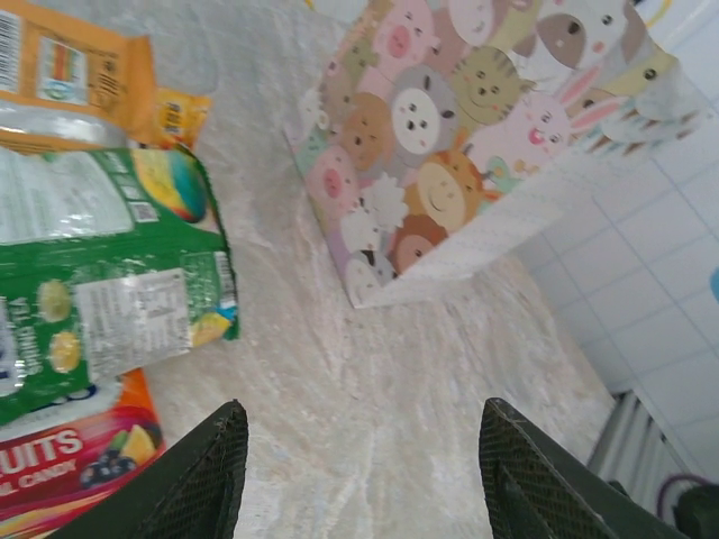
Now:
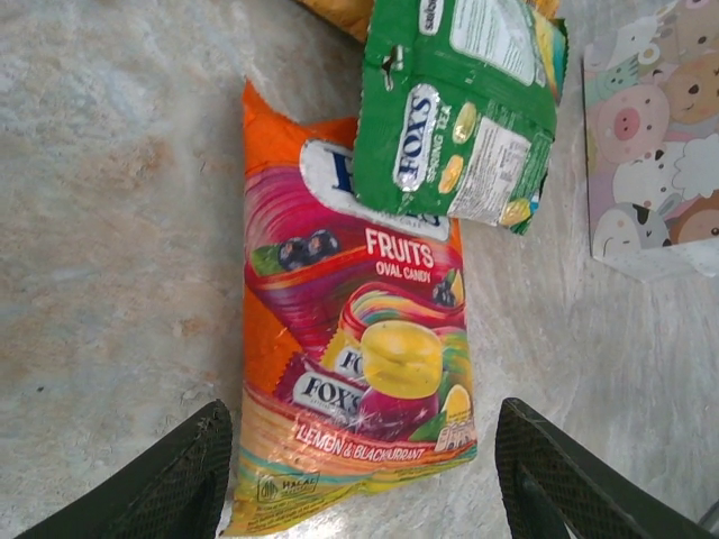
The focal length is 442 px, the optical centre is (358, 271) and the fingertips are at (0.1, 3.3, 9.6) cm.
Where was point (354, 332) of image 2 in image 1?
out of view
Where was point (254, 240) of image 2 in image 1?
out of view
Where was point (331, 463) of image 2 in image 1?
out of view
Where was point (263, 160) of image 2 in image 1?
out of view
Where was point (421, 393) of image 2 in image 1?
out of view
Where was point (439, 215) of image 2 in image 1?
[88, 386]
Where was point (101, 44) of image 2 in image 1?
out of view
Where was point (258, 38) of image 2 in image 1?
out of view
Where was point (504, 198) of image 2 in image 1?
[180, 325]
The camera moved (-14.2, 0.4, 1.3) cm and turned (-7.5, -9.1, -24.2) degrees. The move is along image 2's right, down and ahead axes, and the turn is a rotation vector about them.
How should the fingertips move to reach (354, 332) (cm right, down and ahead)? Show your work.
In image 1: out of view, so can't triangulate
Depth ≈ 16.0 cm
Right of the camera = (x - centre x) · depth / focal length = (354 - 358) · 16.0 / 442 = -0.1 cm
Down from the camera = (y - centre y) · depth / focal length = (332 - 271) · 16.0 / 442 = 2.2 cm
Offset = (right, down, depth) - fingertips = (-0.1, 2.2, 16.0) - (0.1, 3.3, 9.6) = (-0.2, -1.1, 6.4) cm
Between the fingers? no
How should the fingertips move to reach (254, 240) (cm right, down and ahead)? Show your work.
In image 1: out of view, so can't triangulate
Depth ≈ 15.6 cm
Right of the camera = (x - centre x) · depth / focal length = (254 - 358) · 15.6 / 442 = -3.7 cm
Down from the camera = (y - centre y) · depth / focal length = (240 - 271) · 15.6 / 442 = -1.1 cm
Offset = (right, down, depth) - fingertips = (-3.7, -1.1, 15.6) - (0.1, 3.3, 9.6) = (-3.8, -4.4, 6.0) cm
Between the fingers? no
